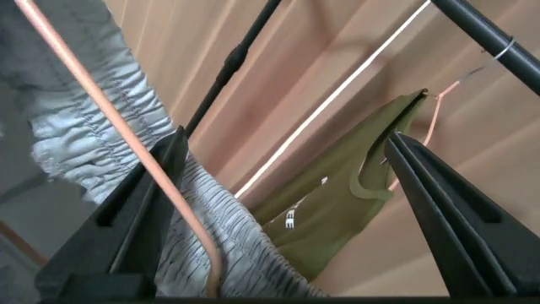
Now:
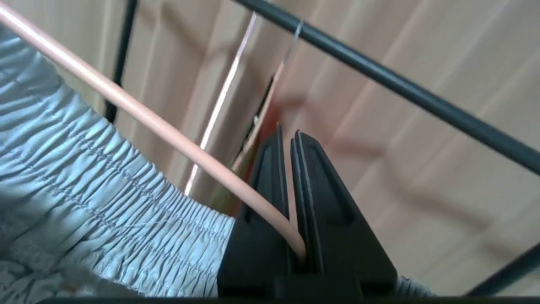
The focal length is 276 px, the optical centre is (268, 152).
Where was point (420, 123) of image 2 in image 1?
out of view
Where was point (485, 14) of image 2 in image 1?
out of view
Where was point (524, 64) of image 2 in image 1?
out of view
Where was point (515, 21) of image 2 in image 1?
out of view
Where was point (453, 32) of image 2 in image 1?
out of view
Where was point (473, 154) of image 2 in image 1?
out of view
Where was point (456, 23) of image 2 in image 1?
out of view
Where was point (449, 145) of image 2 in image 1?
out of view
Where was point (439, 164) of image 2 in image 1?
out of view
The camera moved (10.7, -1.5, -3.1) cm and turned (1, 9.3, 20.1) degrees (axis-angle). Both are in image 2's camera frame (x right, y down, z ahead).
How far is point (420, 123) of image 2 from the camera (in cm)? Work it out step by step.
Same point in image 1: out of view, so can't triangulate
Estimated depth ≈ 48.1 cm
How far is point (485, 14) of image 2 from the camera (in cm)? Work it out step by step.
Same point in image 1: out of view, so can't triangulate
Estimated depth ≈ 38.2 cm
